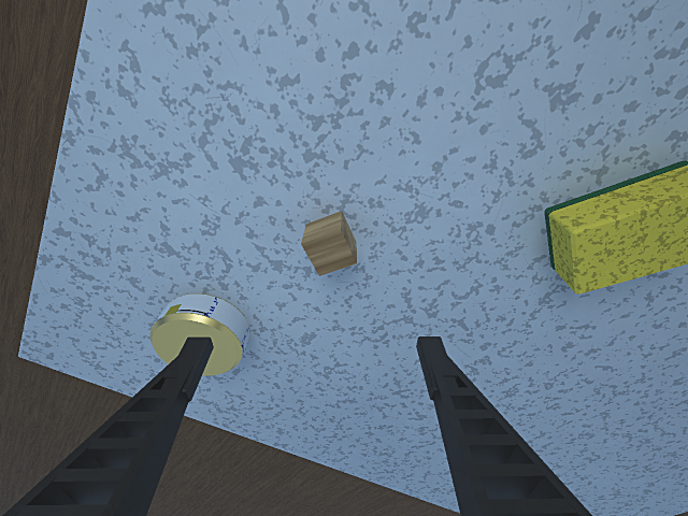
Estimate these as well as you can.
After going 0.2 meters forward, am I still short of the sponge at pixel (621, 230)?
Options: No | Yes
No
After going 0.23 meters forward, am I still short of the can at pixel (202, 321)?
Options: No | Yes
No
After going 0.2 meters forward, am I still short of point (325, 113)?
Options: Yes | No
No
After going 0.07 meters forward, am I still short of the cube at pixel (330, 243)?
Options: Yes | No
Yes
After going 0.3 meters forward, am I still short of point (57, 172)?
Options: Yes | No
No
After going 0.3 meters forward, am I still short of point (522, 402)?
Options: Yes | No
No
